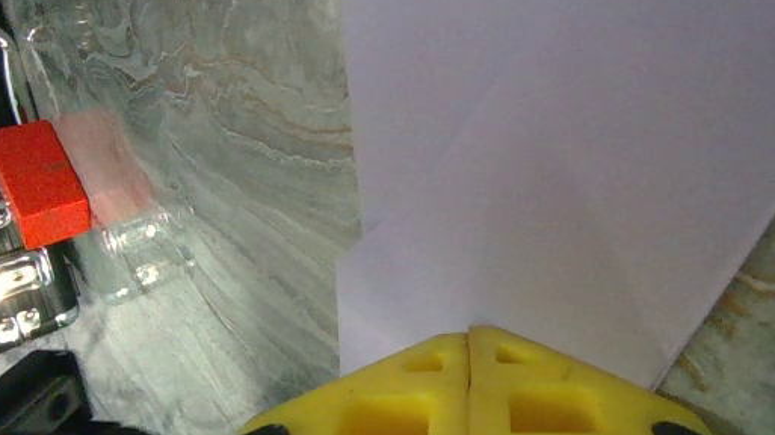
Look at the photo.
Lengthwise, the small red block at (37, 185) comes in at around sixty-seven millimetres.
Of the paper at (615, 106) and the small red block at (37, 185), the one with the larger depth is the small red block.
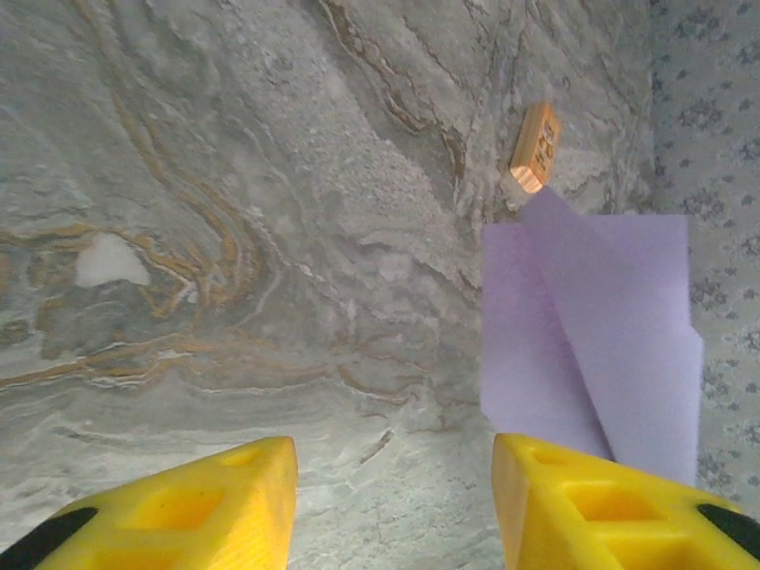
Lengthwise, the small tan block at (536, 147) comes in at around sixty-five millimetres.
